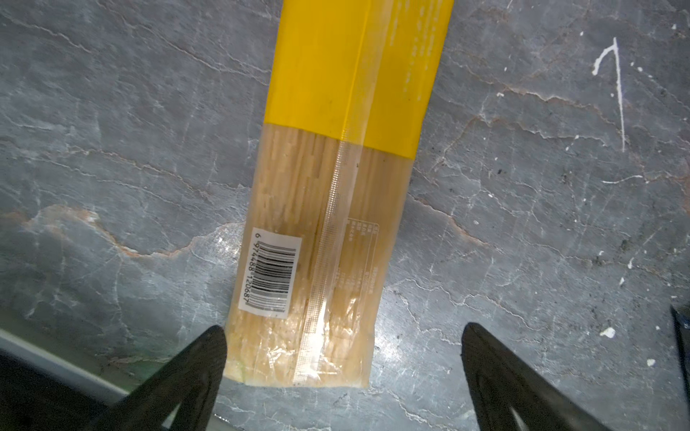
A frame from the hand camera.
Measured from the camera, the farther of the spot at 243,341 and the spot at 294,408 is the spot at 294,408.
The desk at 111,149 has a depth from the camera of 12.7 centimeters.
As far as I can tell, the yellow bag at 347,93 is 11.3 centimeters from the camera.
Looking at the spot at 133,142 and the spot at 587,43, the one further back is the spot at 587,43.
From where the picture was taken, the spot at 307,355 is about 12.5 centimeters away.
The estimated depth of the spot at 138,316 from the camera is 13.9 centimeters.
